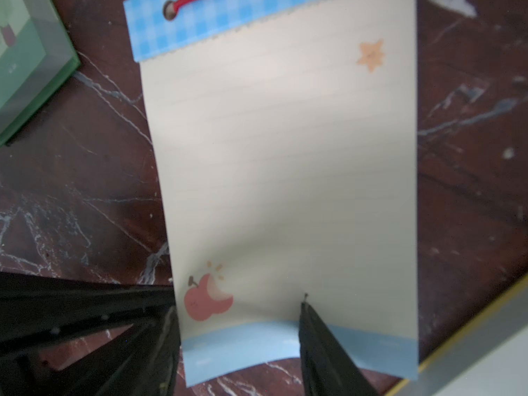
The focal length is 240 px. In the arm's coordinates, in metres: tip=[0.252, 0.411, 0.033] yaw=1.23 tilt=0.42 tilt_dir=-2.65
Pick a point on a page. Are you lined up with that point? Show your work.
Page: pixel (281, 105)
Going straight down, the gripper lands at: (242, 309)
Gap right in the image ≈ 0.013 m
Gap up in the image ≈ 0.077 m
Image right, in the arm's axes = (cos(yaw), sin(yaw)) = (cos(1.23), sin(1.23)) = (0.334, 0.942)
Image up, in the arm's axes = (-sin(yaw), cos(yaw)) = (-0.942, 0.334)
Move = gap right × image right + gap up × image up = 0.013 × (0.334, 0.942) + 0.077 × (-0.942, 0.334) = (-0.068, 0.038) m
Target = tip + move = (0.252, 0.411) + (-0.068, 0.038) = (0.184, 0.449) m
Length of the move = √((-0.068)² + 0.038²) = 0.078 m
Lined up (within 0.02 m)? 0.078 ≥ 0.02, so no
